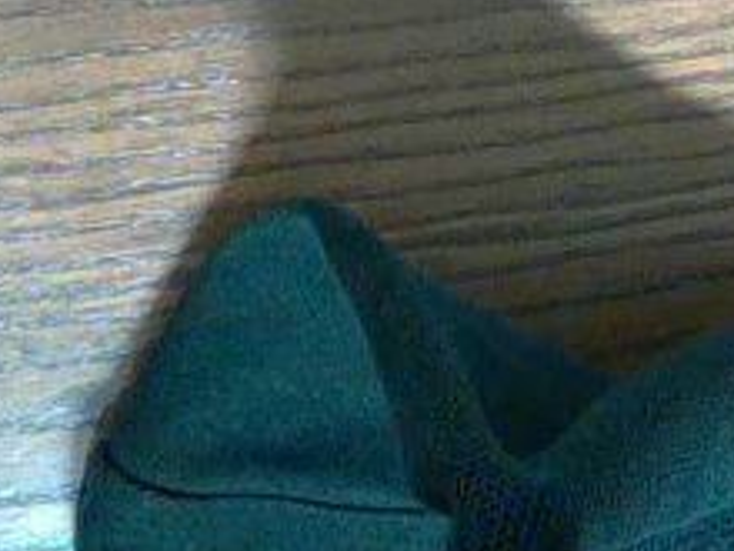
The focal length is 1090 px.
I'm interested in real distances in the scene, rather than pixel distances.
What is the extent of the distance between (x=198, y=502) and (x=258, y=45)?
0.082 meters

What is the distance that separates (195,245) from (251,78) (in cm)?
3.2

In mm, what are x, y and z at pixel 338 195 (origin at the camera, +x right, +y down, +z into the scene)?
(-5, -15, 203)

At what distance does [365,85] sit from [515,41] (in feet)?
0.099

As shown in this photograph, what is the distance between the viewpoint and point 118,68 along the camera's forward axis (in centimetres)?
19.6

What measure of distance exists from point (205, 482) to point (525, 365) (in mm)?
60

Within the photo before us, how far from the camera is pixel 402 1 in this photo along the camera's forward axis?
20.1cm

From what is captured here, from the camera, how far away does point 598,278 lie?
21.2cm

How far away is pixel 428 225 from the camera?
206 millimetres

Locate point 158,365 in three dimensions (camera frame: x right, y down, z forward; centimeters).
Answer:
(-3.6, 1.6, 19.9)

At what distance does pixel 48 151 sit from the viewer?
0.195m

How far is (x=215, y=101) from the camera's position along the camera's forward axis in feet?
0.651

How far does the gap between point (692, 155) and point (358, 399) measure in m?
0.082

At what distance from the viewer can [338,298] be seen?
0.196 metres

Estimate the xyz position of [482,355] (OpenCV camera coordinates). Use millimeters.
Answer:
(21, 14, 196)

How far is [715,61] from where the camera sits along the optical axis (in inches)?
8.30

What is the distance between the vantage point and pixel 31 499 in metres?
0.202
